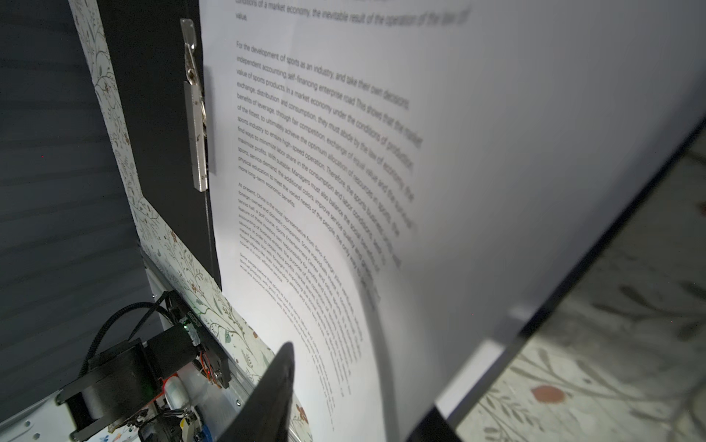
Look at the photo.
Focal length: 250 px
the camera and the metal spine clip located at (197,126) less than 0.4m apart? (yes/no)
yes
What is the depth value of pixel (285,266)?
0.177m
the files located at (420,192) further from lens than pixel (468,58)
(yes/no)
yes
Need to know if pixel (305,418) is further from the camera than pixel (581,394). (yes/no)
yes
How much distance lies between the files located at (420,192) and the metal spine clip located at (197,126), point to point?
0.175m
I want the one farther from the camera, pixel (270,382) or pixel (347,159).
pixel (347,159)
